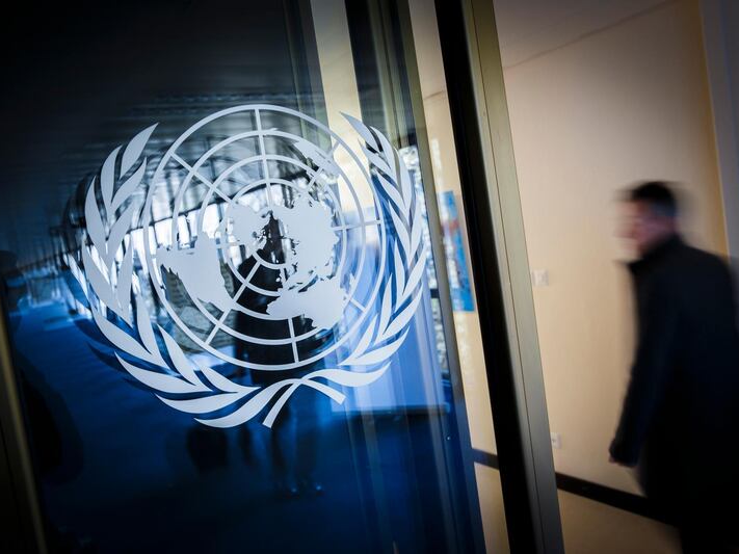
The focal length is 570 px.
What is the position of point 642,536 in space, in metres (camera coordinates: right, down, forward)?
(1.02, 0.97, 2.11)

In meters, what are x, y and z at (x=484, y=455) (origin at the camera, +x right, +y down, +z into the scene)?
(0.27, 0.42, 1.34)

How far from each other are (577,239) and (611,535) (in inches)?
52.1

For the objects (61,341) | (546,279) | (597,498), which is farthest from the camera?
(546,279)

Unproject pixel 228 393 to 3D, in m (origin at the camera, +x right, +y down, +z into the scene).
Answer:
(-0.24, 0.19, 0.96)

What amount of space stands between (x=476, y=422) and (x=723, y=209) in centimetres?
161

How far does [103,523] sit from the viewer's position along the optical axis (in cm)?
89

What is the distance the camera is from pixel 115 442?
0.88 meters

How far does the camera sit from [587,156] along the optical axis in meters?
2.58

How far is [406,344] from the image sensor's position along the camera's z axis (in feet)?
3.94

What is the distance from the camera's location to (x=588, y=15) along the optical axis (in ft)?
7.85

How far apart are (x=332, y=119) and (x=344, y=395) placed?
53cm

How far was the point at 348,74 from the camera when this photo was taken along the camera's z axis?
3.69 feet

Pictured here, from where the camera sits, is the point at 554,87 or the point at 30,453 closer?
the point at 30,453

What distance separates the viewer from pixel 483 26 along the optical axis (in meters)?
1.31

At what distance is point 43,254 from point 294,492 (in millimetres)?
575

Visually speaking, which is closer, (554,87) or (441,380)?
(441,380)

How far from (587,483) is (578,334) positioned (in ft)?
2.27

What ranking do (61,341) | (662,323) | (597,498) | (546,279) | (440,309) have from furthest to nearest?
1. (546,279)
2. (597,498)
3. (662,323)
4. (440,309)
5. (61,341)

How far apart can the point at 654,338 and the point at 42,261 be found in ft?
5.83

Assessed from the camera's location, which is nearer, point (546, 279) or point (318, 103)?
point (318, 103)

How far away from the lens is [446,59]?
1.30 metres

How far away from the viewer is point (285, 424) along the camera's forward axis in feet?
3.34
